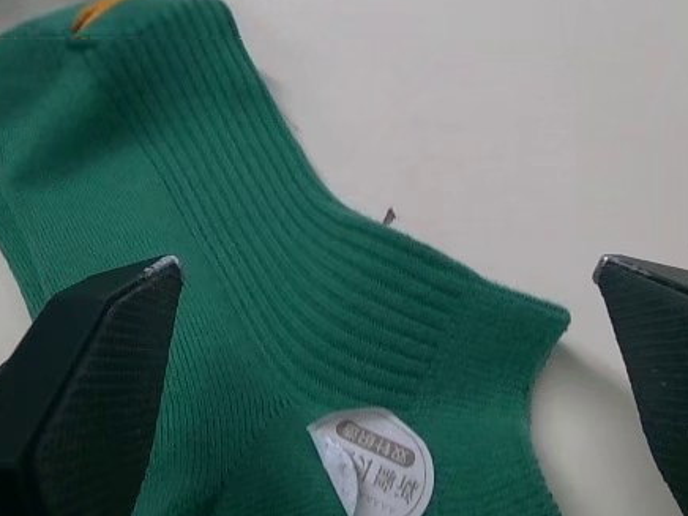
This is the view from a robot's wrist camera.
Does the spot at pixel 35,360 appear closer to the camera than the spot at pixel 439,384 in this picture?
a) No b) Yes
b
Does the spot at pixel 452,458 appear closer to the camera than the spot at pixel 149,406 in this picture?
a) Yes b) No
b
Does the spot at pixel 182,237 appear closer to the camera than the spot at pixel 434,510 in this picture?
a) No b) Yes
a
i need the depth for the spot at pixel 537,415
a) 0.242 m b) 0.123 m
b
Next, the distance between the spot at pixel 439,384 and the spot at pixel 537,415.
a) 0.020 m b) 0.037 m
a
